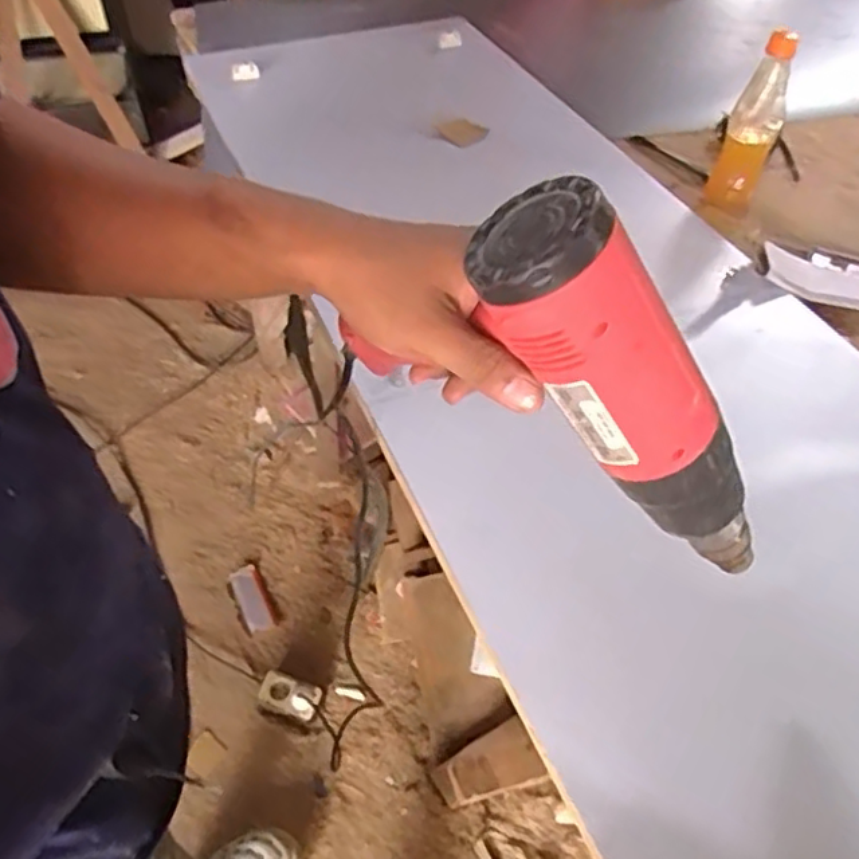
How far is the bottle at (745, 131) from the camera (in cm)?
90.9
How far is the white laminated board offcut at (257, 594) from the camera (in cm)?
151.0
